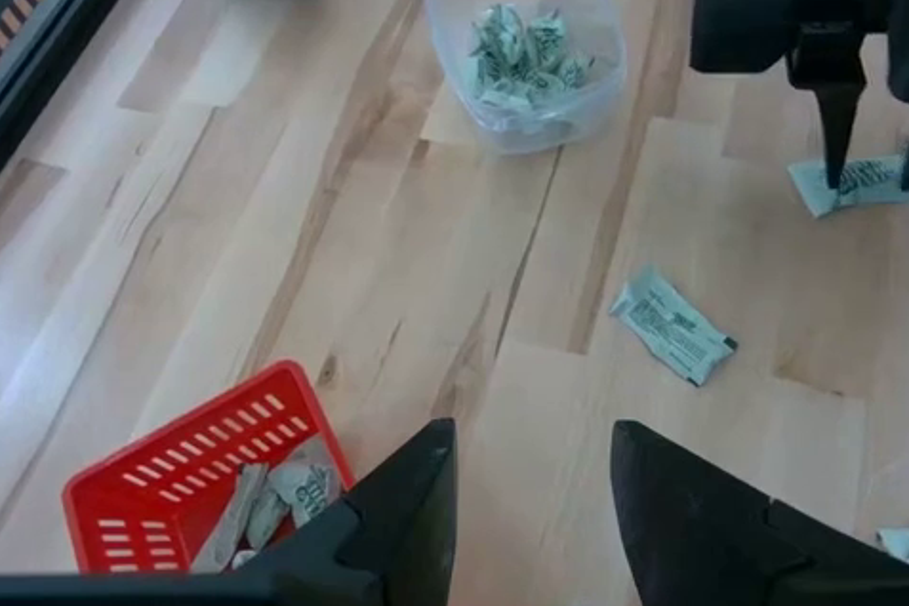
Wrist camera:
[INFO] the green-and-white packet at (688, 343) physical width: 3.0 centimeters.
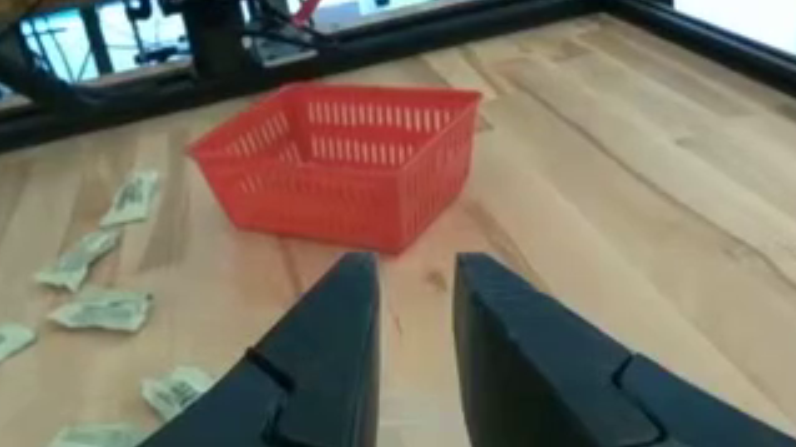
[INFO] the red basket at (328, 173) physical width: 16.1 centimeters.
